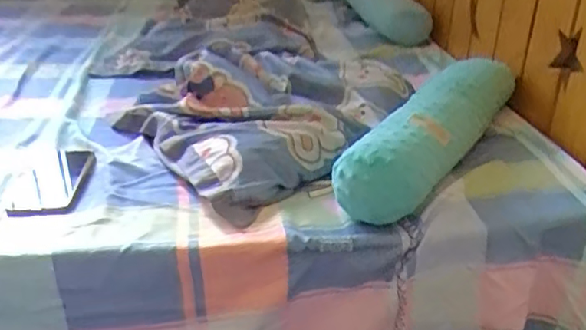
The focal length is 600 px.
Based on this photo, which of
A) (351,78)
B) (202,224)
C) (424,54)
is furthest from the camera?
(424,54)

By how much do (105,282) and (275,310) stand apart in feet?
0.63

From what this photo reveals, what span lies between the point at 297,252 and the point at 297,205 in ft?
0.29

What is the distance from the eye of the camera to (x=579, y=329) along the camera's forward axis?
2.430 ft

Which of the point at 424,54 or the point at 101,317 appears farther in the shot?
the point at 424,54

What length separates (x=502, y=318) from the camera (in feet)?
2.35

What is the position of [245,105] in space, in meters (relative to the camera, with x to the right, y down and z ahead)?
(-0.073, -0.091, 0.928)

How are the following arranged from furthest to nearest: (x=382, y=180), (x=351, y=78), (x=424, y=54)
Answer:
(x=424, y=54), (x=351, y=78), (x=382, y=180)

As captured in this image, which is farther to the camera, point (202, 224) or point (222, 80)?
point (222, 80)

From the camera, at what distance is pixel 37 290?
650 mm

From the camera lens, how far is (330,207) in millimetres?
745

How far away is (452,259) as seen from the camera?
68.4cm

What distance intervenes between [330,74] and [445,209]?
0.33 m

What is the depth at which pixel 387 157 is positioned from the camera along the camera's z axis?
0.65 metres

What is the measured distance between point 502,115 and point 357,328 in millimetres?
488

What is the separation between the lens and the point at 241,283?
691 millimetres

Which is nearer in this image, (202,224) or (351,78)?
(202,224)

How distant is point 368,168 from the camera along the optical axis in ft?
2.12

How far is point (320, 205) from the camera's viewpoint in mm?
753

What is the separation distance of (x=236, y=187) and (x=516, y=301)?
35.7 cm

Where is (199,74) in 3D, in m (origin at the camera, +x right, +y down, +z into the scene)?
(-0.144, -0.138, 0.922)

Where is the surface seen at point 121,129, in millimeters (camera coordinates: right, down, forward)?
(-270, -56, 950)

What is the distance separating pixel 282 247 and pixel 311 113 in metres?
0.25
